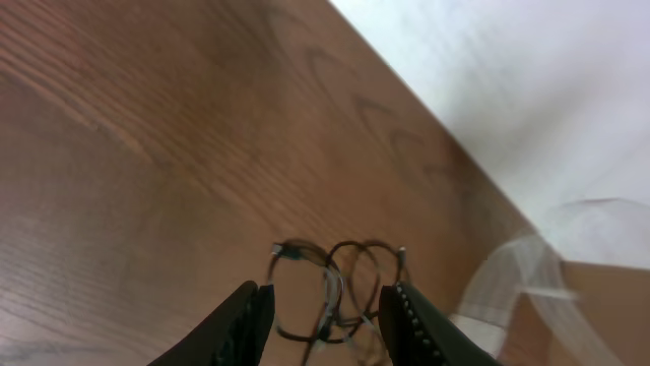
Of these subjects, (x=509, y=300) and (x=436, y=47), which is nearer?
(x=436, y=47)

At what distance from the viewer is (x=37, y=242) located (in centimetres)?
29.8

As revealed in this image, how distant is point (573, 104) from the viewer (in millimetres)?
506

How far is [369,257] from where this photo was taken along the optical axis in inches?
21.04

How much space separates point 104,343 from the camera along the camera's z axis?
0.324 metres

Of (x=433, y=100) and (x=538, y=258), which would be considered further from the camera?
(x=538, y=258)

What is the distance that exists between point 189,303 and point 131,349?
67 mm

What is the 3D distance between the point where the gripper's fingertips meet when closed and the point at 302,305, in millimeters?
388

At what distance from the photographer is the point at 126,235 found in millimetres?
340

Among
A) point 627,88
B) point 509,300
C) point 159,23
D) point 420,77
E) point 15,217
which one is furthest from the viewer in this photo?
point 509,300

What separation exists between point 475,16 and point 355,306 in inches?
17.76

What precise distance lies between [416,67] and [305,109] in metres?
0.224

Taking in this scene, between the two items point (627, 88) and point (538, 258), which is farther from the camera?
point (538, 258)

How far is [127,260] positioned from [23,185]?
0.112 meters

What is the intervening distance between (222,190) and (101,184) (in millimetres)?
124

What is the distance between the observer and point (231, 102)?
413mm

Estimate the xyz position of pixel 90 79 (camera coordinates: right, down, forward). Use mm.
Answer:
(-238, -104, 329)

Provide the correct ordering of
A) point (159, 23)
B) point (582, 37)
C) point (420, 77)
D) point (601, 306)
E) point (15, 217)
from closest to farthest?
point (15, 217)
point (159, 23)
point (582, 37)
point (420, 77)
point (601, 306)

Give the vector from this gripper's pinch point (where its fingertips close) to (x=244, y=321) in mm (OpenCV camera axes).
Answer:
(-19, 0, -15)

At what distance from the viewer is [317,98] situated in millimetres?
490

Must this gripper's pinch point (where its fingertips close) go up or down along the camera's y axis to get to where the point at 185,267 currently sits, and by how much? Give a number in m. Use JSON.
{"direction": "down", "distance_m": 0.062}

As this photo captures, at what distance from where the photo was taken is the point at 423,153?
0.628m

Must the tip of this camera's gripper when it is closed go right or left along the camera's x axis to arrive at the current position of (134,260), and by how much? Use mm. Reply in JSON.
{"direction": "left", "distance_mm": 201}

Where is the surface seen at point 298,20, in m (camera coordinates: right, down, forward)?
(-0.043, -0.236, 0.478)

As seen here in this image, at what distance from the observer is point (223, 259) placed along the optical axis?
0.398 meters

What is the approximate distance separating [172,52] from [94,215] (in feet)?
0.641

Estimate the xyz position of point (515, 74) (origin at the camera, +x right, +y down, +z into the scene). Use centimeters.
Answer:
(28.6, -16.5, 49.8)
